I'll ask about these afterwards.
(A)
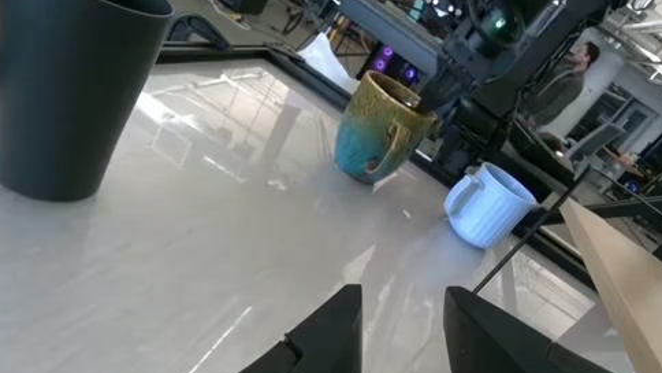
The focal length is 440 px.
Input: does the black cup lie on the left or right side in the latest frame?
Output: Left.
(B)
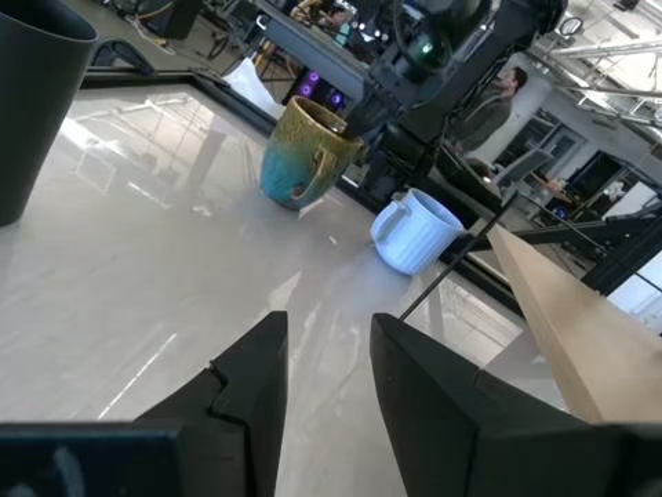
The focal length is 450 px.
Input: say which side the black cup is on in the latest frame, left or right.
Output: Left.
